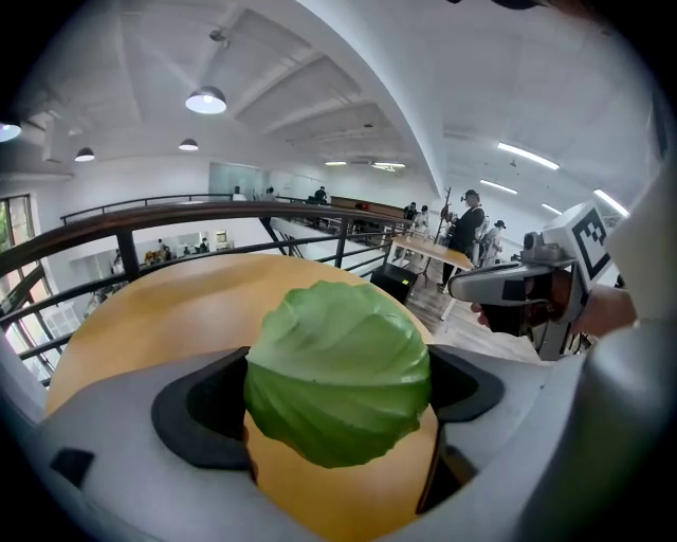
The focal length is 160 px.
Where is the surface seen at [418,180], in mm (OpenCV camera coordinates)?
(3019, -3411, 5288)

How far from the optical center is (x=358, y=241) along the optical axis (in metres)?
4.33

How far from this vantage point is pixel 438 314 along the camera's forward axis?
6.196 ft

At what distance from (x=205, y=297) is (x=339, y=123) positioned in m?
5.33

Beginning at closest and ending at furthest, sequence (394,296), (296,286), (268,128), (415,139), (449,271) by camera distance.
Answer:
1. (296,286)
2. (394,296)
3. (415,139)
4. (449,271)
5. (268,128)

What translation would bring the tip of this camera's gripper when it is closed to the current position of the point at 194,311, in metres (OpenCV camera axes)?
(-0.369, 0.052, 0.200)

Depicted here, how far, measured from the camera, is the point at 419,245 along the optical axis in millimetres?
1863

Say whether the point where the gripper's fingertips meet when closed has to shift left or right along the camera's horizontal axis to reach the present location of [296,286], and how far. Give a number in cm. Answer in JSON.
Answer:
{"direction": "left", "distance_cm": 15.0}

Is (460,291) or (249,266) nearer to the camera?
(460,291)

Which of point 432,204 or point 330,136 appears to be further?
point 432,204

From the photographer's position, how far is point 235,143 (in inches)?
159.46

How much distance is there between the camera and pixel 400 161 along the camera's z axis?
16.853 feet

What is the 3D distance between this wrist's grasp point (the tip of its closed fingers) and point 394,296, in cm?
143.4

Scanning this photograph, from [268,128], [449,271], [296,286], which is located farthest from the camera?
[268,128]

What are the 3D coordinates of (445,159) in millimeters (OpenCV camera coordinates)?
(3429, -3557, 3976)

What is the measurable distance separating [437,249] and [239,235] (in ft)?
17.09

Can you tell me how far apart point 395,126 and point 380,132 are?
3.02m

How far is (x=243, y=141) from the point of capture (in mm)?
4207

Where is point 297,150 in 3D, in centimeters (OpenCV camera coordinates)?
(-181.2, -518.9, 592.3)

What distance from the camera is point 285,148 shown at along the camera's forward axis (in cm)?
554.6

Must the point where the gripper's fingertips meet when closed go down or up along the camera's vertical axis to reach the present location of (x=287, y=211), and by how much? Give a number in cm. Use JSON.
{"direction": "up", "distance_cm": 37.9}

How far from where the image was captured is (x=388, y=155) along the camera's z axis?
4926 mm

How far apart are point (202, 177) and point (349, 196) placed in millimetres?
5430

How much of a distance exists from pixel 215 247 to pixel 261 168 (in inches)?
139.85

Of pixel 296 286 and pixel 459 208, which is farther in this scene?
pixel 459 208

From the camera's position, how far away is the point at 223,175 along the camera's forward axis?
14.556ft

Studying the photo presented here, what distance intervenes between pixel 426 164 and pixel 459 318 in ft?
9.07
